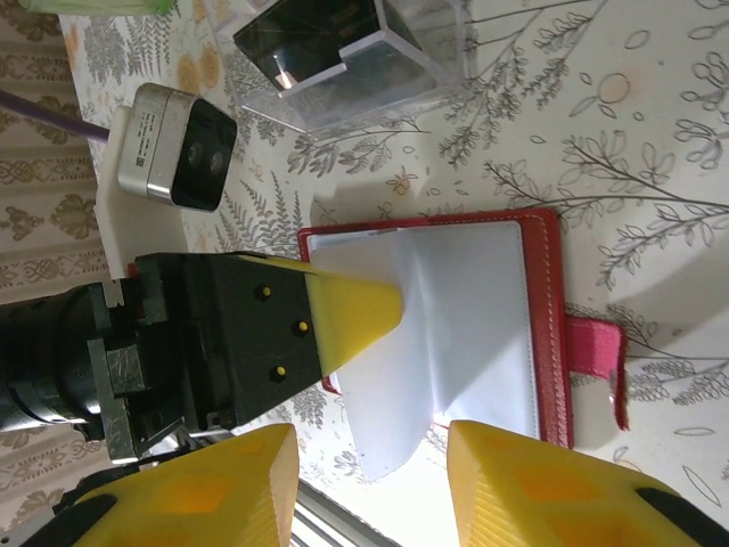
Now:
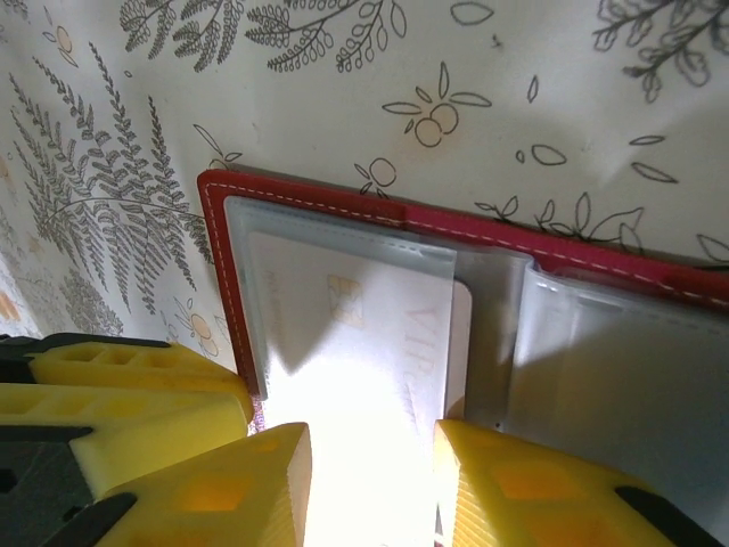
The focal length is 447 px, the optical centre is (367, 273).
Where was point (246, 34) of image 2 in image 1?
[338, 162]
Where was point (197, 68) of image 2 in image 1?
[318, 176]
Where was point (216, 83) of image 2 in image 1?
[326, 181]
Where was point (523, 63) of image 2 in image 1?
[423, 163]
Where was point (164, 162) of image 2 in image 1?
[298, 220]
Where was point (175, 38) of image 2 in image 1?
[310, 165]
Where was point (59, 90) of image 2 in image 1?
[250, 194]
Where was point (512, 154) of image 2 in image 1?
[425, 193]
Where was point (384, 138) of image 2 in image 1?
[387, 194]
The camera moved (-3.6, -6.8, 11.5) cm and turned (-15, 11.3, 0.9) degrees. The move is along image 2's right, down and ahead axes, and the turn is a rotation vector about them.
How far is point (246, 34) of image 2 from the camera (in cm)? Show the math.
Same point in image 1: (338, 162)
Lens distortion: small
Corrected for the turn = (338, 162) rotated by (15, -11.3, -0.9) degrees = (235, 20)
Disparity in y = 20 - 34 = -14 px
Pixels from centre = 20 - 273 = -253 px
Depth = (focal length × move down - pixels from centre × move ahead) / disparity = (447 × (-6.8) - (-253) × 11.5) / (-14) = (-3039.6 - (-2909.5)) / (-14) = -130.1 / (-14) = 9.3 cm
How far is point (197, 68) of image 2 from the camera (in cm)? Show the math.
Same point in image 1: (318, 176)
Lens distortion: small
Corrected for the turn = (318, 176) rotated by (15, -11.3, -0.9) degrees = (212, 36)
Disparity in y = 36 - 68 = -32 px
Pixels from centre = 36 - 273 = -237 px
Depth = (focal length × move down - pixels from centre × move ahead) / disparity = (447 × (-6.8) - (-237) × 11.5) / (-32) = (-3039.6 - (-2725.5)) / (-32) = -314.1 / (-32) = 9.8 cm
